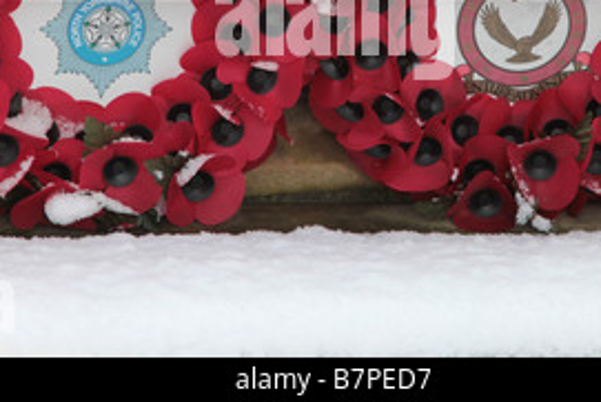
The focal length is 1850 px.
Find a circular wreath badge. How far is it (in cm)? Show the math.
Location: (522, 43)
Opposite edges: (460, 43), (584, 36)
Apparent size = √((584 - 460)² + (43 - 36)²) = 124 px
True size ≈ 11.6 cm
Depth = focal length × true size / apparent size = 1850 × 11.6 / 124 = 173.1 cm
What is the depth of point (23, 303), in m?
1.520
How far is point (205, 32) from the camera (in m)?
1.683
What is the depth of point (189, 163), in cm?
168.4
